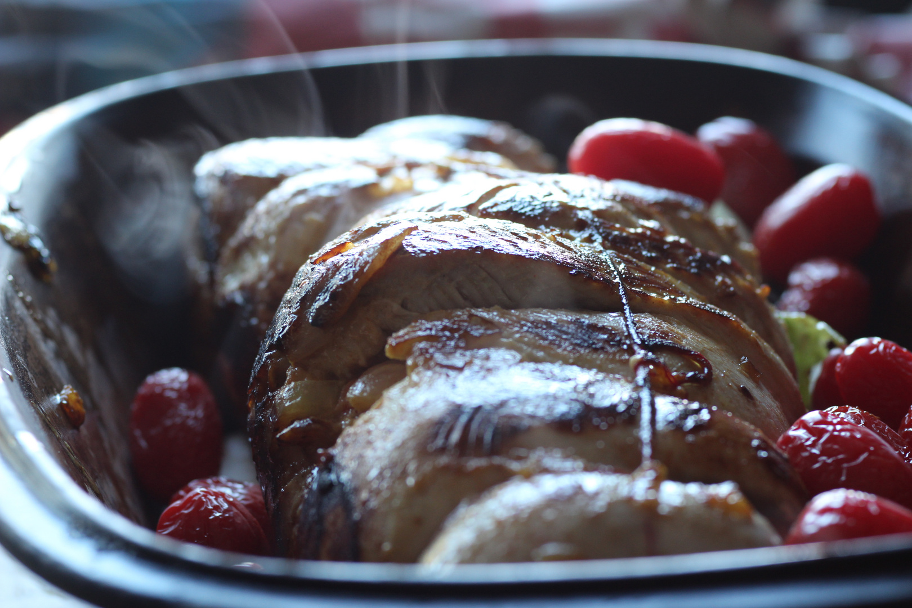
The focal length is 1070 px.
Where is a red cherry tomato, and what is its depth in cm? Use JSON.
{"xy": [648, 157], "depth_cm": 25.5}
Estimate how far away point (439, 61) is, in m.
0.324
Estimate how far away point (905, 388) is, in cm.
18.3
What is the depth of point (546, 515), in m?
0.128
